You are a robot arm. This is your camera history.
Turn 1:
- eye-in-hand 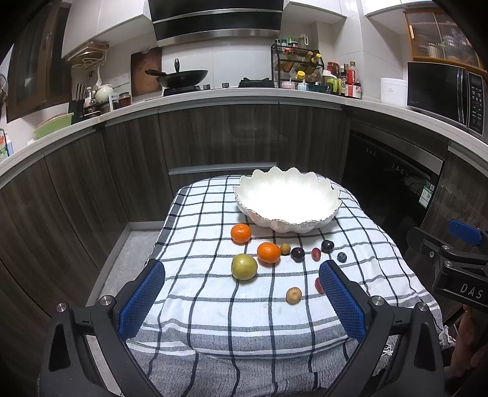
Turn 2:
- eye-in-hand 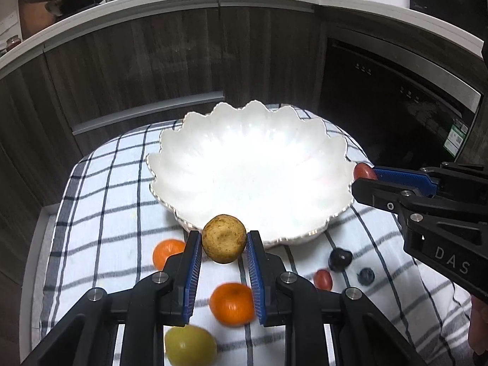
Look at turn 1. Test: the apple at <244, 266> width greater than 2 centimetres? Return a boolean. true
